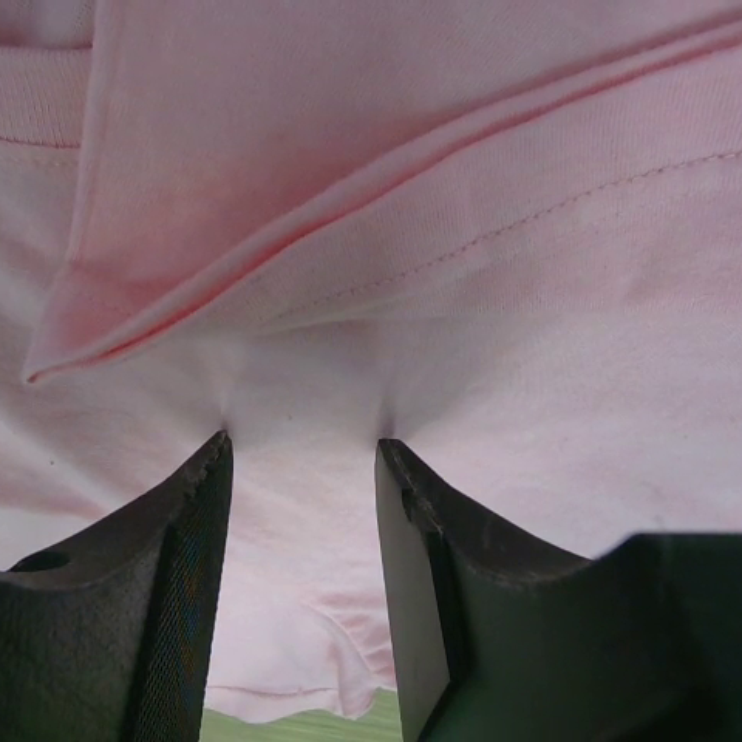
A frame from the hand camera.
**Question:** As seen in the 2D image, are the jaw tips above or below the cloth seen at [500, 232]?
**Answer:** Below.

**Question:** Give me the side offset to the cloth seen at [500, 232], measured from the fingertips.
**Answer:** Right by 36 mm.

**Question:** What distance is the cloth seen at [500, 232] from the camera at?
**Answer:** 109 mm.

